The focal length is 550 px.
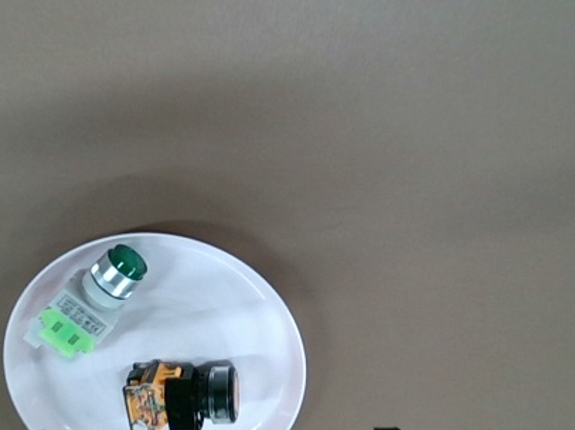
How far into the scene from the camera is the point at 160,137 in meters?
0.304

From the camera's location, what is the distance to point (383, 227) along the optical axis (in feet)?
1.074

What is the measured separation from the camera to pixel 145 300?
1.080ft

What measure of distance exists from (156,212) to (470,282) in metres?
0.194

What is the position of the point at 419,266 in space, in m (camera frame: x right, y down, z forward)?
(0.079, 0.031, 0.336)

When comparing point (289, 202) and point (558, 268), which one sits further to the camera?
point (558, 268)

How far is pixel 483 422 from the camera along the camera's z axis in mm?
372

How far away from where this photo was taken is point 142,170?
30.8 centimetres

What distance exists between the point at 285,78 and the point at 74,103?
0.381 ft

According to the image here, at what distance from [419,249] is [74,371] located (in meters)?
0.231

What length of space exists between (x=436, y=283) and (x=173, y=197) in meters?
0.167

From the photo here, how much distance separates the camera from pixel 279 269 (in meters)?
0.331

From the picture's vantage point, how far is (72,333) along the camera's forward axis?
11.85 inches

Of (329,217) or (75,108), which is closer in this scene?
(75,108)

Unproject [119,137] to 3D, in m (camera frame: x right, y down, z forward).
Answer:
(-0.094, -0.043, 0.302)

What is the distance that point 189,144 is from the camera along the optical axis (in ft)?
1.004

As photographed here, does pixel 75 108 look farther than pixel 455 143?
No

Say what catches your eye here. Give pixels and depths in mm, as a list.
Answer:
- pale round plate (245, 323): 336 mm
- orange switch (176, 396): 316 mm
- green-and-silver component (95, 299): 297 mm
